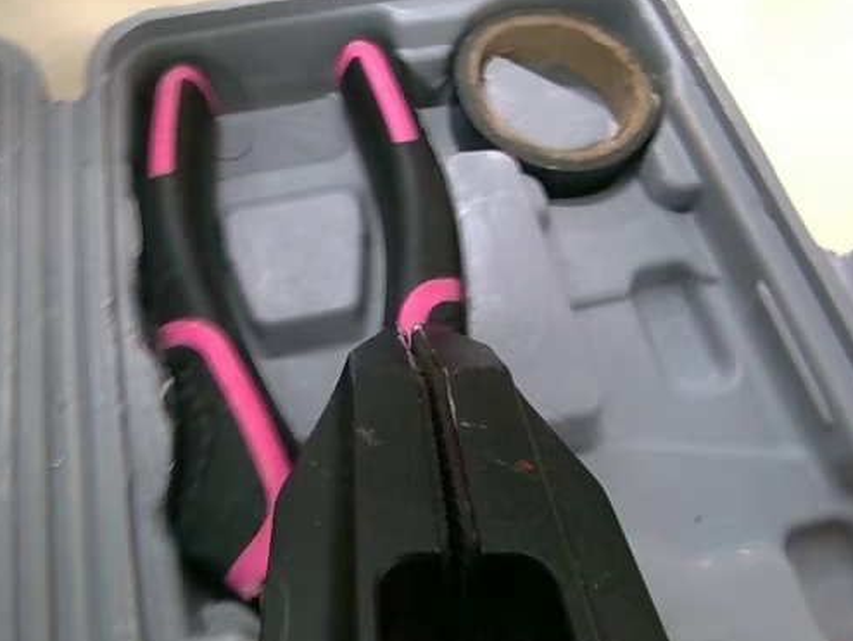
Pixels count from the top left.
Operator: width check, the tape roll vs 9.3 cm: is it wider
Reply YES or NO.
Robot: NO
Operator: Please tell me the depth of the tape roll as seen from the camera. Measure in centimetres.
Robot: 13.4 cm
